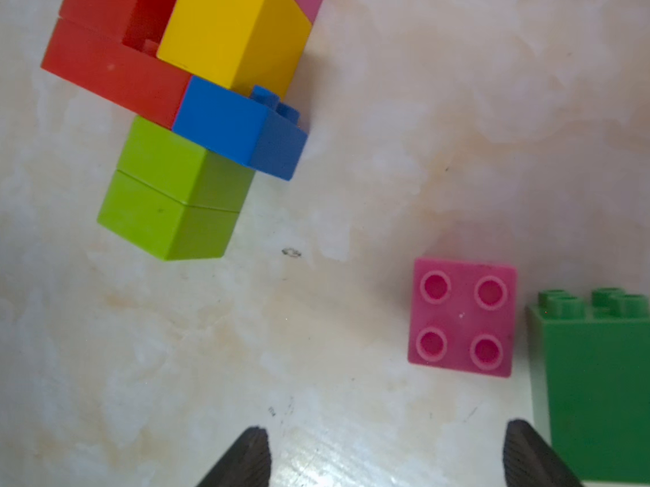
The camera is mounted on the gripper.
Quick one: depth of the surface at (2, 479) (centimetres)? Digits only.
21.2
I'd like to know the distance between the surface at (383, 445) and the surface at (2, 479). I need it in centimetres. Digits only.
18.6
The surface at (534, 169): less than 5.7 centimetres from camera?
No.
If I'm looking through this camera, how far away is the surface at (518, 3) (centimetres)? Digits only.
12.6
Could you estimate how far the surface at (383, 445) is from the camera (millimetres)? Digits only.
144
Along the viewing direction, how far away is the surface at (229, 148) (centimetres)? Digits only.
13.1
